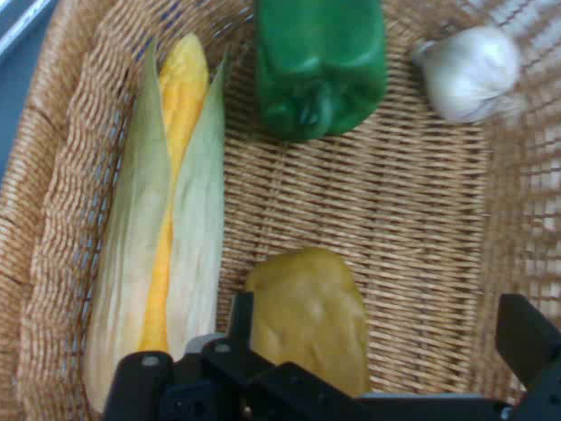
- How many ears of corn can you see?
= One ear of corn
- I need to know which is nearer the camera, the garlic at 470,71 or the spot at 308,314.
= spot at 308,314
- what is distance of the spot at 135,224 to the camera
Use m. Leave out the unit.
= 0.228
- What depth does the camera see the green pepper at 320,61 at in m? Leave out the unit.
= 0.230
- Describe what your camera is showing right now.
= A woven basket holds an ear of corn in its husk, a green pepper, a white garlic bulb and a lumpy yellow-brown item, with my black gripper at the bottom edge.
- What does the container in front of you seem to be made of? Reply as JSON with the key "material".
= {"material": "wicker"}
